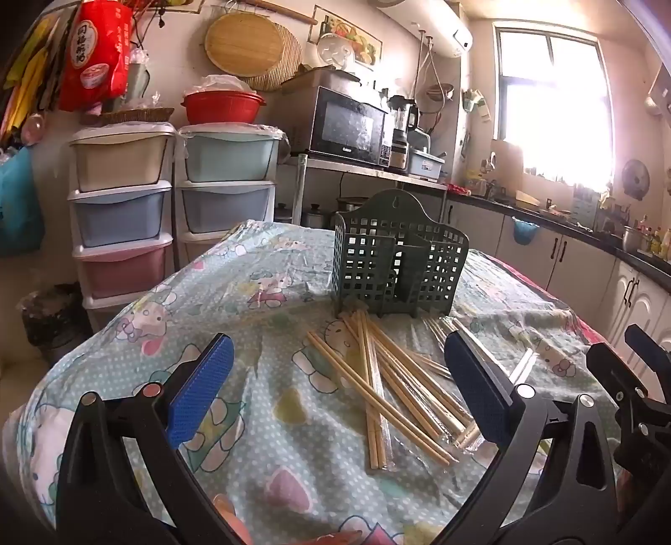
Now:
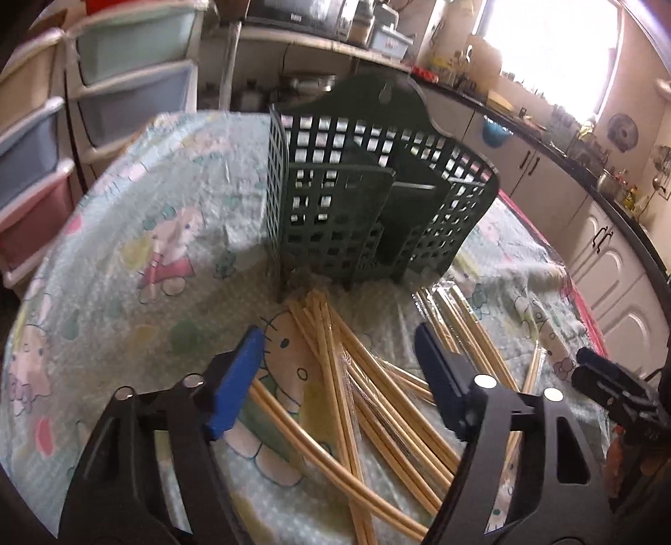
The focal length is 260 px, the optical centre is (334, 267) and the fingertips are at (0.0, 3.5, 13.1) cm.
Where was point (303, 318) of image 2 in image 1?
[350, 321]
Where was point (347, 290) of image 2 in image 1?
[379, 317]
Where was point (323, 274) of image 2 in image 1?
[363, 301]
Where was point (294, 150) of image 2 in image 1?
[348, 237]
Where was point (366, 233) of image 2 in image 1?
[386, 277]
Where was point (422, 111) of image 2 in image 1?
[419, 209]
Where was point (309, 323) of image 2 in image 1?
[353, 323]
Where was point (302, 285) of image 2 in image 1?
[351, 306]
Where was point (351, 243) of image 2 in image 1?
[378, 283]
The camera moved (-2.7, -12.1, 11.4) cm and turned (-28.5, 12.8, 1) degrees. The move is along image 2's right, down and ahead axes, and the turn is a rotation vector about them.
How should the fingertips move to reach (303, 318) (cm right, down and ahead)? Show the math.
Same point in image 1: (350, 321)
Lens distortion: small
Corrected for the turn = (350, 321) rotated by (28.5, -12.8, -1) degrees = (290, 188)
Parallax in y = 188 - 318 = -130 px
Pixels from centre = 188 - 267 = -79 px
Depth = (focal length * move down - pixels from centre * move ahead) / parallax = (260 * (-12.1) - (-79) * 11.4) / (-130) = (-3146 - (-900.6)) / (-130) = -2245.4 / (-130) = 17.3 cm
Right of the camera = (x - centre x) * depth / focal length = (303 - 334) * 17.3 / 260 = -2.1 cm
Down from the camera = (y - centre y) * depth / focal length = (318 - 267) * 17.3 / 260 = 3.4 cm
Offset = (right, down, depth) - fingertips = (-2.1, 3.4, 17.3) - (0.0, 3.5, 13.1) = (-2.1, -0.1, 4.2) cm
Between the fingers? no
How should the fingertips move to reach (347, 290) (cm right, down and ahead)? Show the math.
Same point in image 1: (379, 317)
Lens distortion: small
Corrected for the turn = (379, 317) rotated by (28.5, -12.8, -1) degrees = (319, 184)
Parallax in y = 184 - 290 = -106 px
Pixels from centre = 184 - 267 = -83 px
Depth = (focal length * move down - pixels from centre * move ahead) / parallax = (260 * (-12.1) - (-83) * 11.4) / (-106) = (-3146 - (-946.2)) / (-106) = -2199.8 / (-106) = 20.8 cm
Right of the camera = (x - centre x) * depth / focal length = (347 - 334) * 20.8 / 260 = 1.0 cm
Down from the camera = (y - centre y) * depth / focal length = (290 - 267) * 20.8 / 260 = 1.8 cm
Offset = (right, down, depth) - fingertips = (1.0, 1.8, 20.8) - (0.0, 3.5, 13.1) = (1.0, -1.7, 7.7) cm
Between the fingers? no
